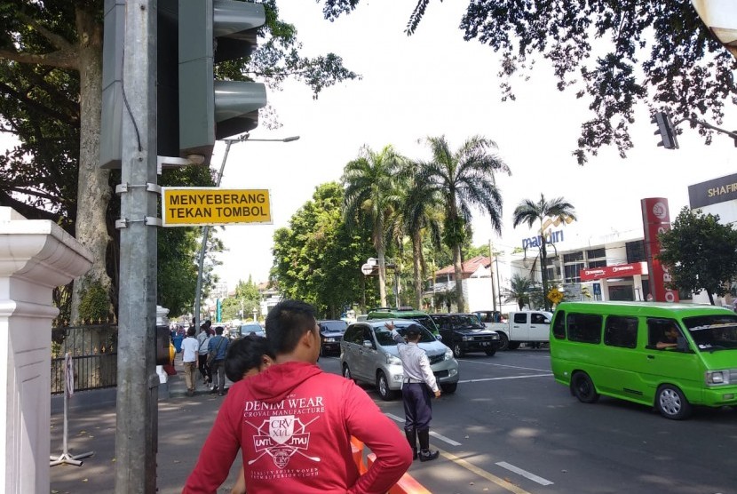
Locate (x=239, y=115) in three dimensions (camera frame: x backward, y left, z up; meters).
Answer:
(-3.25, 0.75, 0.76)

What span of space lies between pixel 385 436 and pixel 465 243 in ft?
104

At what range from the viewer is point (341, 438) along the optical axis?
6.62ft

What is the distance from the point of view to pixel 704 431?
26.8 feet

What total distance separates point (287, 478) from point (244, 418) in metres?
0.27

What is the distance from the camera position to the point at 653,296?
3650 cm

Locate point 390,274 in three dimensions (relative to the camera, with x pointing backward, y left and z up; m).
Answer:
(-46.91, -1.81, -2.33)

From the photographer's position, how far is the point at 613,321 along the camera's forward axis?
10203mm

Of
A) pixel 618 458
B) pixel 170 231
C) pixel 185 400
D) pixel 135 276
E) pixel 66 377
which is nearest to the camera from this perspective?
pixel 135 276

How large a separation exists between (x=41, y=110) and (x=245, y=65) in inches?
263

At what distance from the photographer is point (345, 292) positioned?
4459 centimetres

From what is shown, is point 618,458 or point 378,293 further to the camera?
point 378,293

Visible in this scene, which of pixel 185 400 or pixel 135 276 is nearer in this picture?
pixel 135 276

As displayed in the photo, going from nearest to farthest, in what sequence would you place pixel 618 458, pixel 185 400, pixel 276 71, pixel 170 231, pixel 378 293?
pixel 618 458
pixel 185 400
pixel 276 71
pixel 170 231
pixel 378 293

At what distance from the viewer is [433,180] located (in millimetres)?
30250

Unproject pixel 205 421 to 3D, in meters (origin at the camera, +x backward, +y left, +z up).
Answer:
(-10.45, 3.02, -3.24)

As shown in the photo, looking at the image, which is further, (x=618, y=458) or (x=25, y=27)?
(x=25, y=27)

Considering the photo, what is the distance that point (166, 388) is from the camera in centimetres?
1412

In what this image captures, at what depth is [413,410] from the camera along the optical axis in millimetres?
7180

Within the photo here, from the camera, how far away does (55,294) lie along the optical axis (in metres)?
17.2

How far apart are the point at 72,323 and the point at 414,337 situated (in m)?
10.6

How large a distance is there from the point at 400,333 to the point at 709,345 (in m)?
6.89

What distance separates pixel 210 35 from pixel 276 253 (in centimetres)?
4725
